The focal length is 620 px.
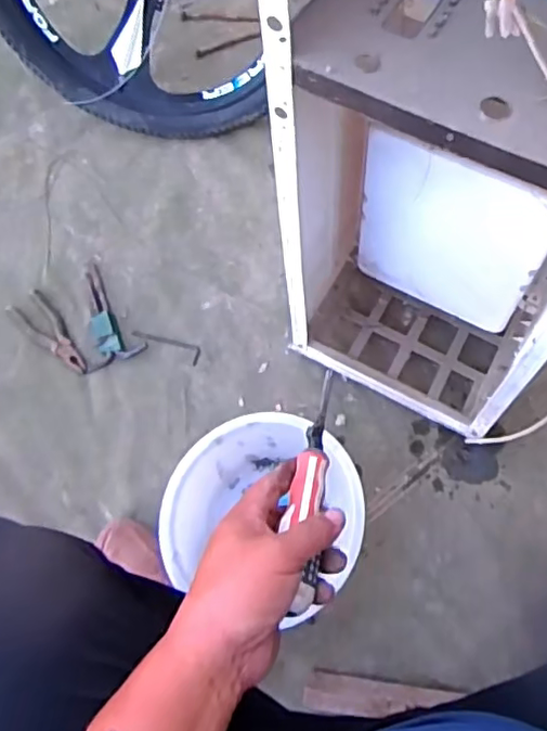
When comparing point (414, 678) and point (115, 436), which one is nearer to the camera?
point (414, 678)

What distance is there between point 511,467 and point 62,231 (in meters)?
0.815

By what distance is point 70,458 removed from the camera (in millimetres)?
983

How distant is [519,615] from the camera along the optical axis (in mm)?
811

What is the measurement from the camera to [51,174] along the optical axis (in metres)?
1.126

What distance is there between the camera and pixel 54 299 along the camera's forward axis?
1.057 m

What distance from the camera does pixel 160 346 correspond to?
1000mm

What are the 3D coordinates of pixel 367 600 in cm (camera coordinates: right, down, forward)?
(13.0, 29.9, 84.4)

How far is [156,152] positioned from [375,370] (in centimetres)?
56.1

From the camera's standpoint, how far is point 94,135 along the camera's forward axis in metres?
1.102

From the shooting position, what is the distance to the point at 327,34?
1.404 ft

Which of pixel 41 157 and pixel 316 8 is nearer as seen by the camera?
pixel 316 8

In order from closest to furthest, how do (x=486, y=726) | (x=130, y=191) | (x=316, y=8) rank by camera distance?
(x=486, y=726) → (x=316, y=8) → (x=130, y=191)

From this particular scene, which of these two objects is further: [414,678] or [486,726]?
[414,678]

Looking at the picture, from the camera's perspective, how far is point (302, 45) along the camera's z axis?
16.64 inches

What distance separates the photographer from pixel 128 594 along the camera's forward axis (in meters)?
0.603

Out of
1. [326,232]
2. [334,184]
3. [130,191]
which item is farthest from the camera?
[130,191]

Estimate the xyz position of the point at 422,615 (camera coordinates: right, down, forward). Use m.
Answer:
(0.198, 0.315, 0.825)

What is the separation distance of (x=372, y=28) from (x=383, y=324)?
0.542 m

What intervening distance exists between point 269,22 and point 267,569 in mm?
354

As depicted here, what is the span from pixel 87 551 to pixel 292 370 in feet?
1.480

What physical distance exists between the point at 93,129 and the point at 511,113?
89.2cm

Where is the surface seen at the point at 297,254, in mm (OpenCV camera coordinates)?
(29, -124, 671)
